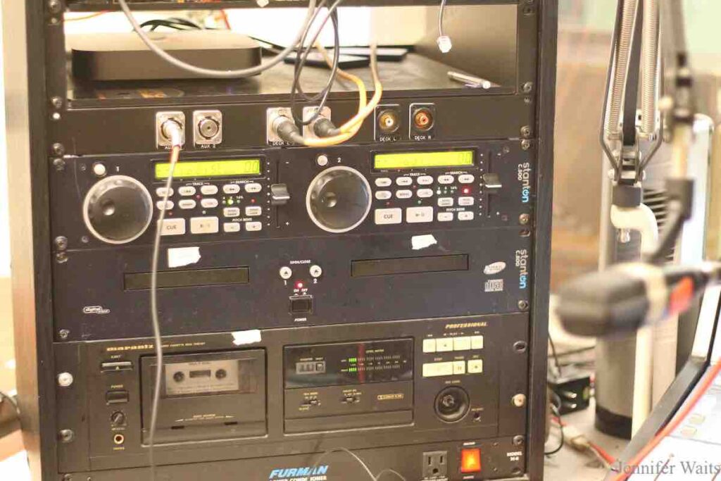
Operator: Give me the range from the camera to the silver pen located at (471,80). I need it in m.
Robot: 1.87
Operator: Could you tell me how far apart the rotary knob located at (117,209) and the green lcd display located at (209,169) really are, in m?
Robot: 0.11
Operator: Camera-to-rotary knob located at (117,209) range, in m?
Robot: 1.74
Operator: If I'm looking through this camera, how far away is the point at (536,155), in m?
Robot: 1.85
Operator: Tell me how far into the scene the green lcd display located at (209,169) sits, measured from the camera. I need it in m.
Robot: 1.76
Operator: What's the camera depth reading for the point at (541,184), in m?
Robot: 1.85
